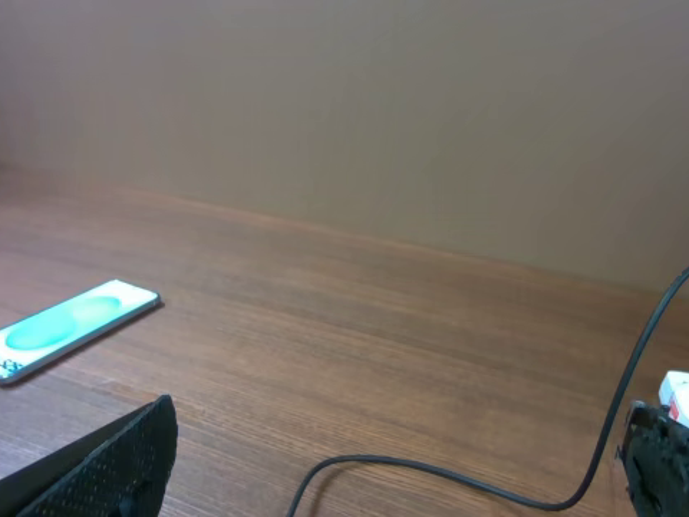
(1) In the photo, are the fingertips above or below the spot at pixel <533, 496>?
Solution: above
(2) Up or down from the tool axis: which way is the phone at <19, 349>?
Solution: down
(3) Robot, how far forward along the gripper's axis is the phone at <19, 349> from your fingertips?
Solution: 9.0 inches
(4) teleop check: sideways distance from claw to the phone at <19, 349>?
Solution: left 12.0 inches
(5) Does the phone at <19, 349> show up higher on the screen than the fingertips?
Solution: yes
